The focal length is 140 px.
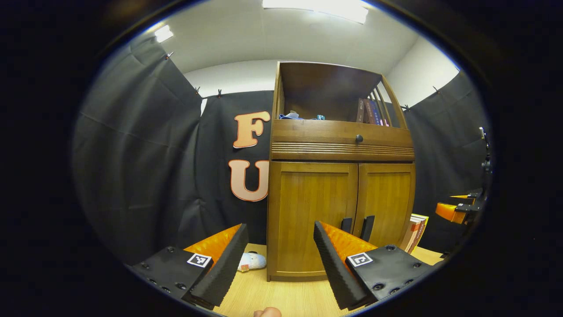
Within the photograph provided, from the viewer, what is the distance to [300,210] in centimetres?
35.4

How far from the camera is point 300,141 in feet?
1.245

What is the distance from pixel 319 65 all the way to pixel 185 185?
1039mm

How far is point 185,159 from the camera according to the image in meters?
0.756

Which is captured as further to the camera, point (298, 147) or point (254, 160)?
point (254, 160)

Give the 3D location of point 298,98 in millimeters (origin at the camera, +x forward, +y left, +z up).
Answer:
(764, -106, 418)

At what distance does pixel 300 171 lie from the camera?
365 millimetres

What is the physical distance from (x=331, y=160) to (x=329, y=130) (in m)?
0.102

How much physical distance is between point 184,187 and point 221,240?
2.707ft

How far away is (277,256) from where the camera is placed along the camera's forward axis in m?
0.339

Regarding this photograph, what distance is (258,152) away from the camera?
0.871m

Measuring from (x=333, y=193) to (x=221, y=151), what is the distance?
2.512 ft

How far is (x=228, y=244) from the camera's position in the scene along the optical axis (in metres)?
0.090

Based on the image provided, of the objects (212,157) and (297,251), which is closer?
(297,251)

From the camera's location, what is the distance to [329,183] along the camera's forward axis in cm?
36.1

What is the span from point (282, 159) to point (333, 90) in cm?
58.4

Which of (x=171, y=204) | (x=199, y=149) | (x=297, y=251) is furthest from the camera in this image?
(x=199, y=149)

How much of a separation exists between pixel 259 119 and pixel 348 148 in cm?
69.9

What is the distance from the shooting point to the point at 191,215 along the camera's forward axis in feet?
2.248

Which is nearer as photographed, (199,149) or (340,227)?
(340,227)

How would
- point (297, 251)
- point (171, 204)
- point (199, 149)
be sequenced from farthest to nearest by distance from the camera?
point (199, 149) > point (171, 204) > point (297, 251)

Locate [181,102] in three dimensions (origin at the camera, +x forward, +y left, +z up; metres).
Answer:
(0.696, 0.665, 0.438)

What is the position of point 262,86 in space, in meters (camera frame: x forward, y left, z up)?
(1.059, 0.155, 0.731)
